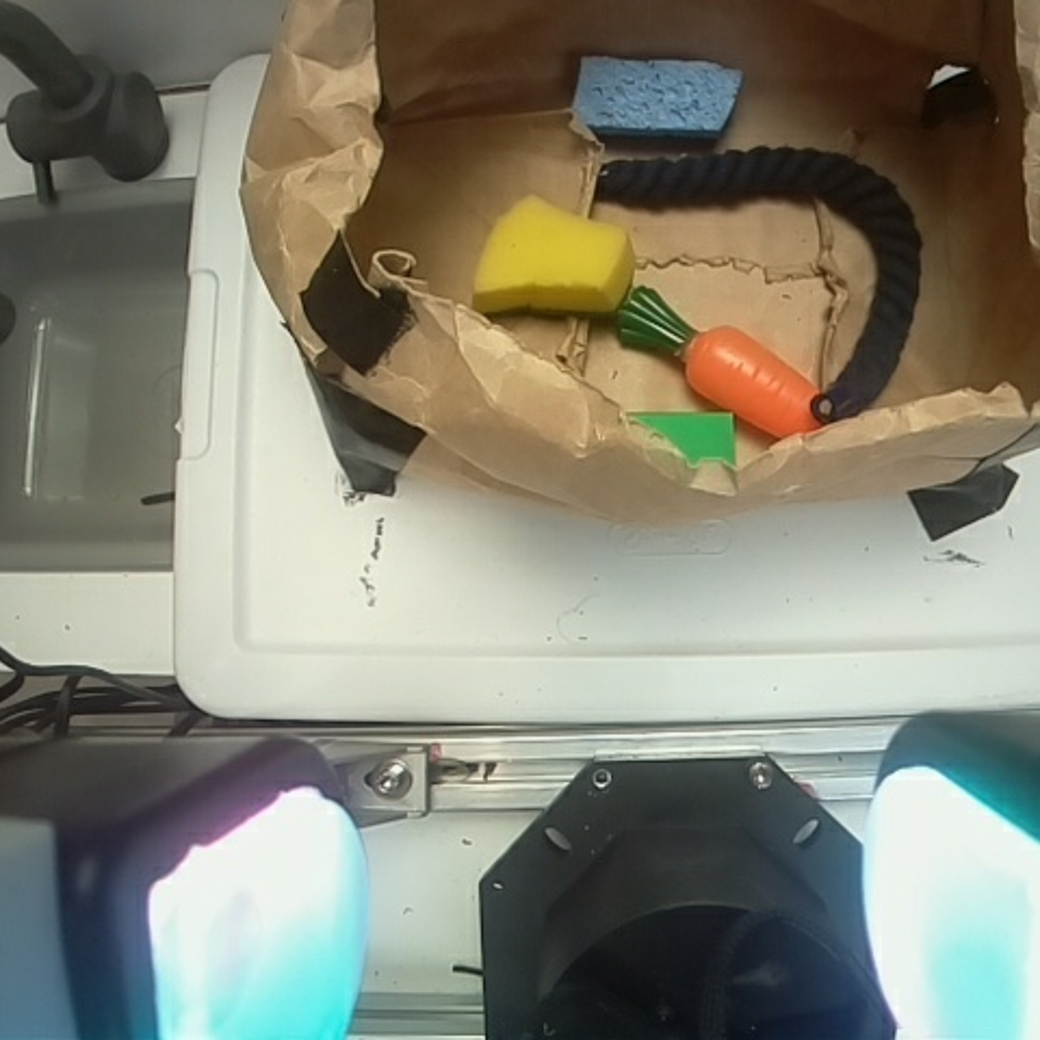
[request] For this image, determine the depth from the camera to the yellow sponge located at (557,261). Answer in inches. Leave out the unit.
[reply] 10.4
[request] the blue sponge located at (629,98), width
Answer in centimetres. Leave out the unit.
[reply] 2.8
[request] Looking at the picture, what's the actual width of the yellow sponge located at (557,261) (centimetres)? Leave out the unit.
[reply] 3.9
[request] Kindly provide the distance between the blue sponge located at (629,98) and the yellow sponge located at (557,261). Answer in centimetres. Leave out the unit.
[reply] 8.0
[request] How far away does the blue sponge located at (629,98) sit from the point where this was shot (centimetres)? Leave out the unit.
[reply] 28.1
